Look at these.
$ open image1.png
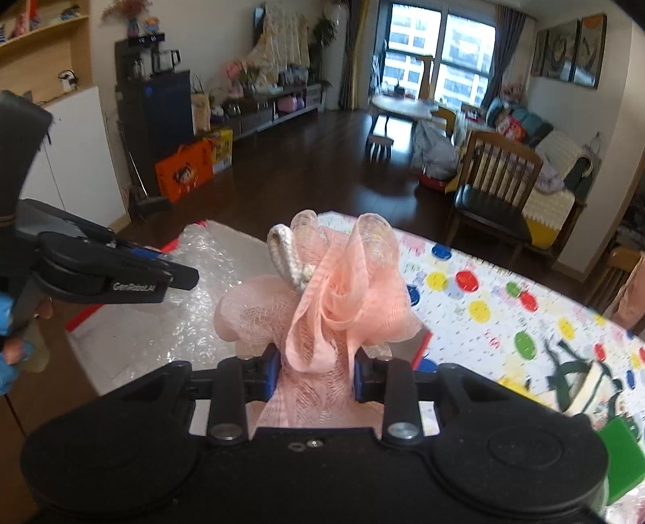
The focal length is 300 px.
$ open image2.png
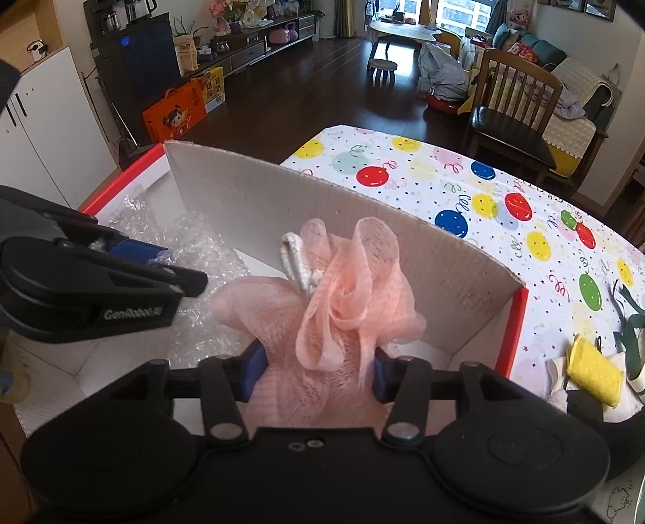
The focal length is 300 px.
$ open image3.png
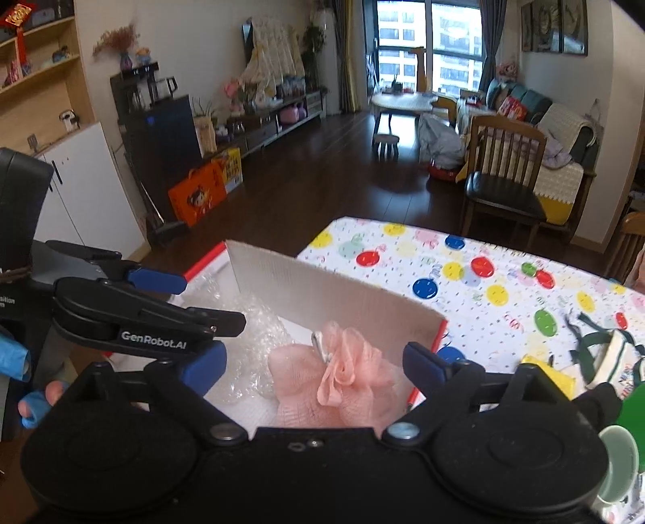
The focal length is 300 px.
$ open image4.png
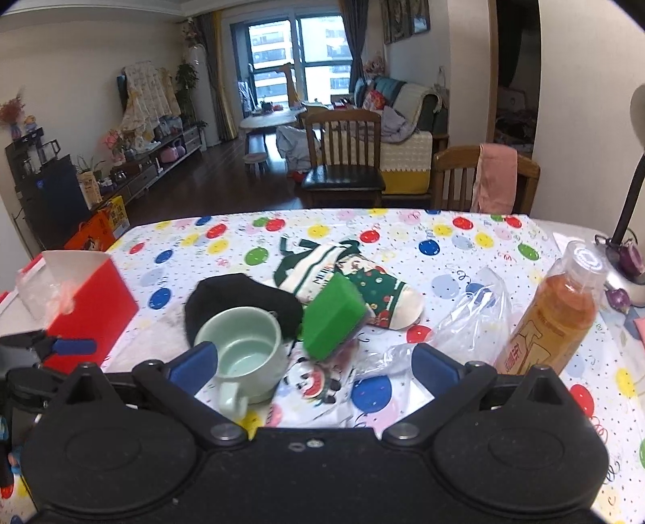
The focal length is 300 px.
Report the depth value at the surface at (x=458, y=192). approximately 96 cm
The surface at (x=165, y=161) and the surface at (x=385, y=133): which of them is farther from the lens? the surface at (x=165, y=161)
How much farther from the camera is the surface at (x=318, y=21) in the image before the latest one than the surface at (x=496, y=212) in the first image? 185 cm
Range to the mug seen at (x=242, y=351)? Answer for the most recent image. approximately 32 cm
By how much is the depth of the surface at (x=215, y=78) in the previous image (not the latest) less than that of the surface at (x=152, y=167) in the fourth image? 53 cm
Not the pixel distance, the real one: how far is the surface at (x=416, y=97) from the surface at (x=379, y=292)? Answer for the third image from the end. approximately 255 cm
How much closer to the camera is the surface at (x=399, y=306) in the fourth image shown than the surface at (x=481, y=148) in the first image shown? 100 cm
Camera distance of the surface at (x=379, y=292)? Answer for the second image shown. approximately 13 cm
